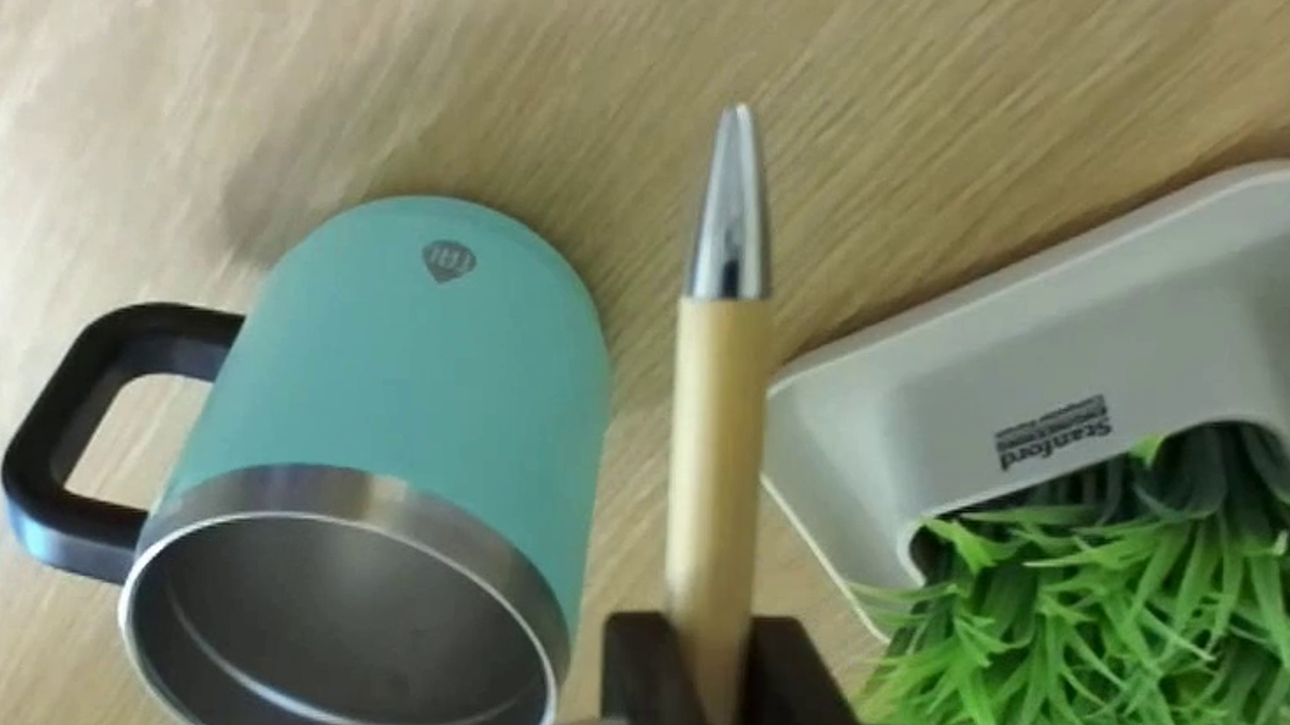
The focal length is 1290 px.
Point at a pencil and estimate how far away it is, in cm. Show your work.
Location: (713, 488)
Endpoints: (672, 431), (765, 435)
Span in pixels = sqrt((765 - 672)^2 + (435 - 431)^2) = 93 px
Physical span: about 1.1 cm
Distance = focal length * physical span / span in pixels = 1290 * 1.1 / 93 = 15.3 cm
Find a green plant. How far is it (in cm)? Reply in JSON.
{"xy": [1185, 611], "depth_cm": 26.4}
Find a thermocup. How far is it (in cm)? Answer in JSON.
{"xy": [430, 367], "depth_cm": 25.6}
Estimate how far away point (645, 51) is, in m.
0.268
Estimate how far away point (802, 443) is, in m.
0.327
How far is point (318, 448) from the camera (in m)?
0.237
